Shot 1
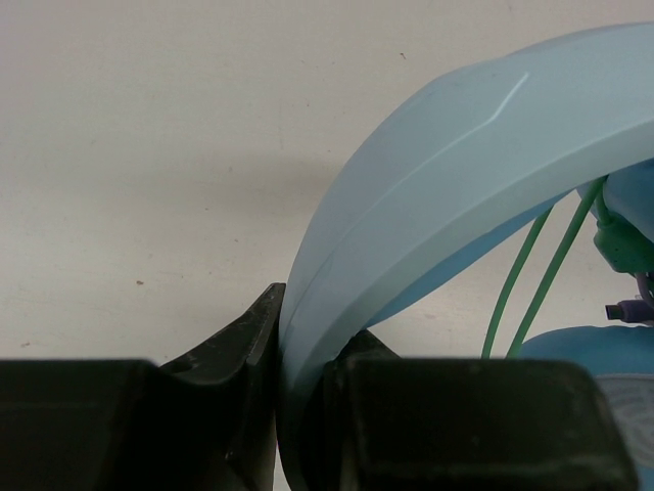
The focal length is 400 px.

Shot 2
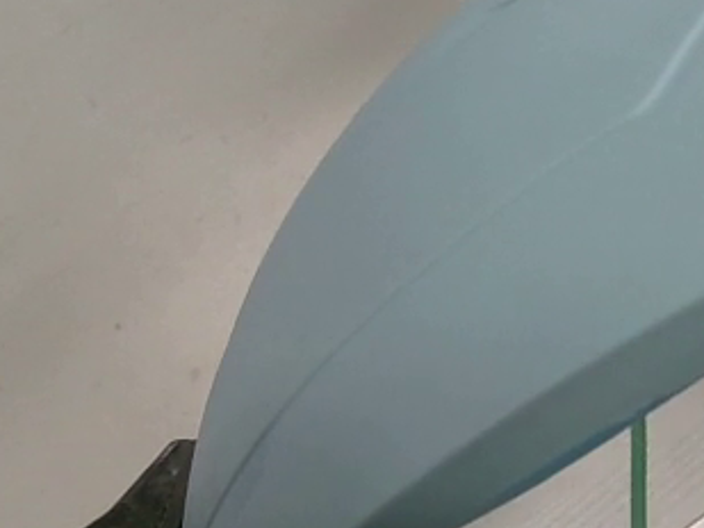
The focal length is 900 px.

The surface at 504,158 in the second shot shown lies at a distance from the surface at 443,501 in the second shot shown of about 0.03m.
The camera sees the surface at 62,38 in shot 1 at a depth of 0.47m.
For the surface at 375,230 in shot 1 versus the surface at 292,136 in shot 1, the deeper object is the surface at 292,136 in shot 1.
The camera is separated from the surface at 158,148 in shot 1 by 0.44m.
